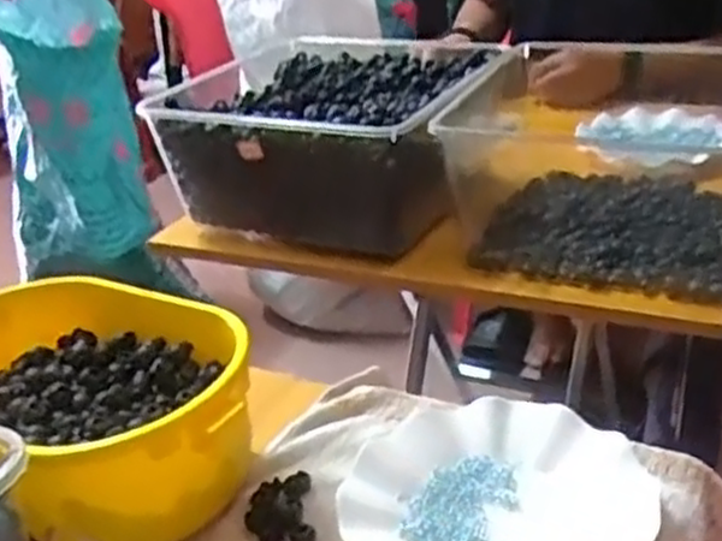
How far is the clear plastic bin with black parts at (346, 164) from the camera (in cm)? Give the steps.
Opposite edges: (140, 108), (506, 53)
Physical span ≈ 39.8 cm
Apparent span = √((506 - 140)² + (108 - 53)²) = 370 px
Focal length ≈ 870 px
Depth = focal length × physical span / apparent span = 870 × 39.8 / 370 = 93.6 cm
